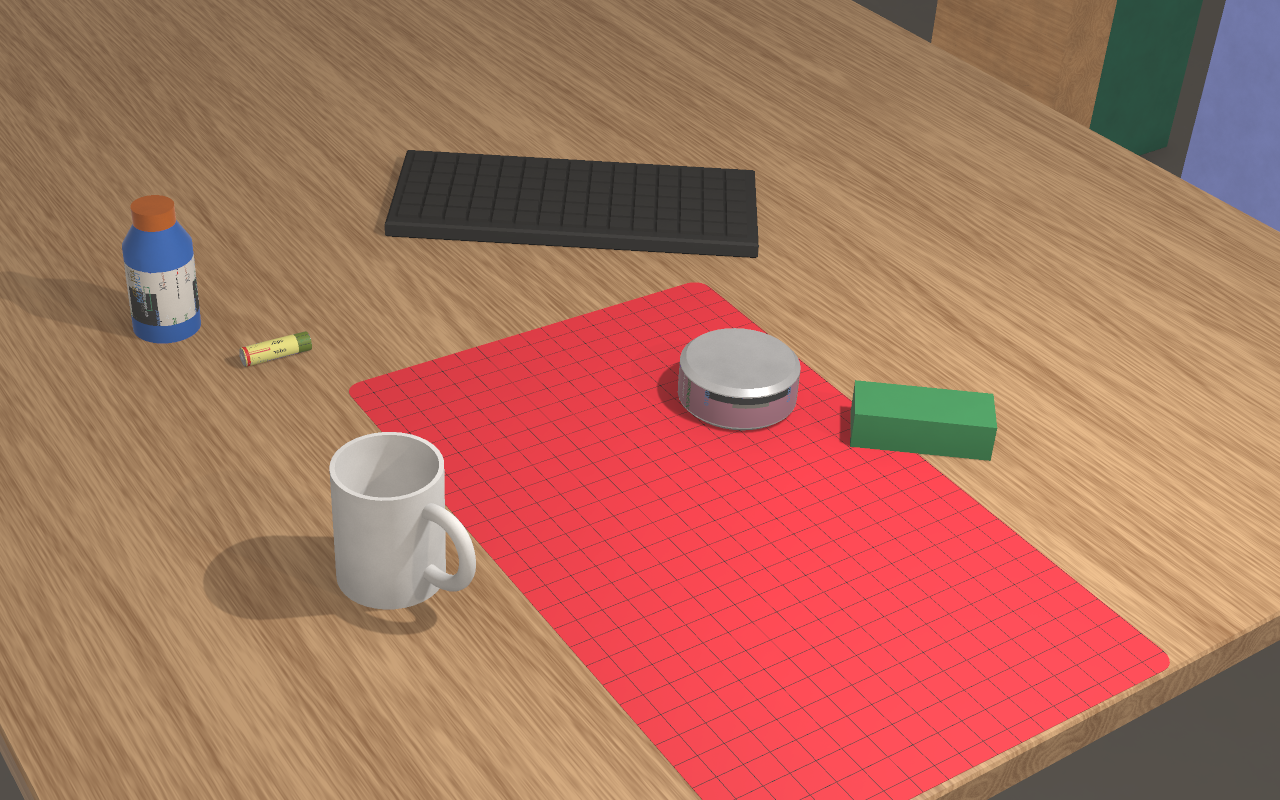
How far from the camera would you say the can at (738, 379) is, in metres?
1.21

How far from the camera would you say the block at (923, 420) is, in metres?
1.19

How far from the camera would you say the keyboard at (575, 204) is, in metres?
1.44

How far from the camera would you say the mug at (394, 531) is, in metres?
1.02

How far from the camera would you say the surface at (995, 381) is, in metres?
1.29

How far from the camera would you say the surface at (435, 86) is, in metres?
1.65

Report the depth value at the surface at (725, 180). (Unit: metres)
1.50

